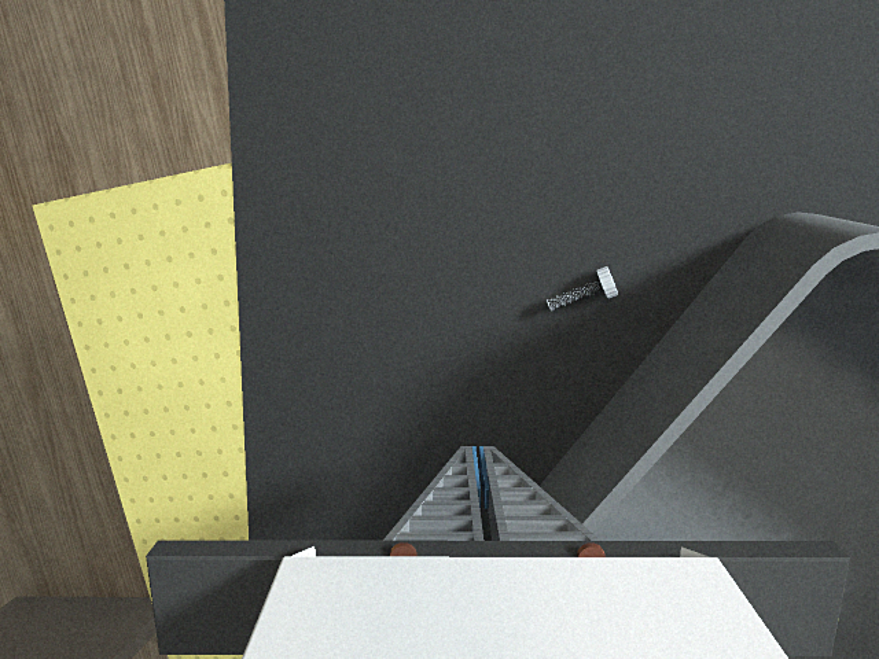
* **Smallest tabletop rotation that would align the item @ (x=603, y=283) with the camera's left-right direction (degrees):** 25
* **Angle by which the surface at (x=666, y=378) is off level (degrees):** 90
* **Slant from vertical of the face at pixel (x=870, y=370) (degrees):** 90
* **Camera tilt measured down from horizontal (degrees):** 70
